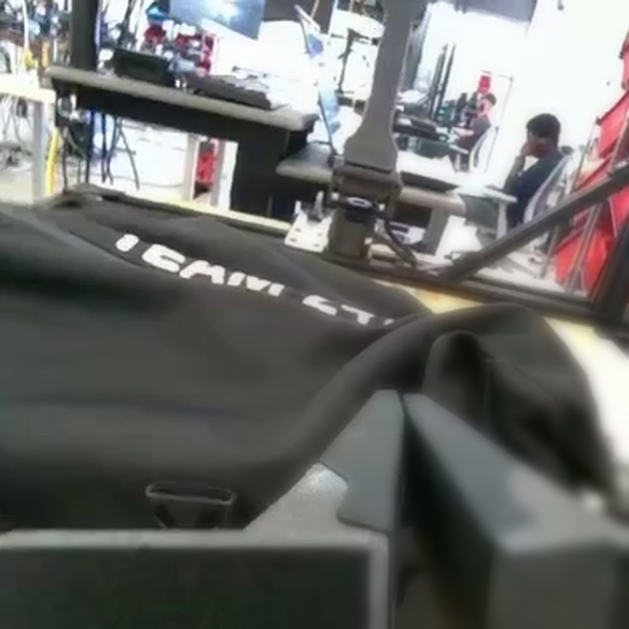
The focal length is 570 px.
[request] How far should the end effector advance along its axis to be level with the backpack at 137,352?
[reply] Moving straight along its axis, the tool tip reaches the level of the backpack at 137,352 after 174 mm.
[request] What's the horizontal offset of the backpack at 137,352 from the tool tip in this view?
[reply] The lateral shift required before the jaws line up with the backpack at 137,352 is 123 mm to the left.
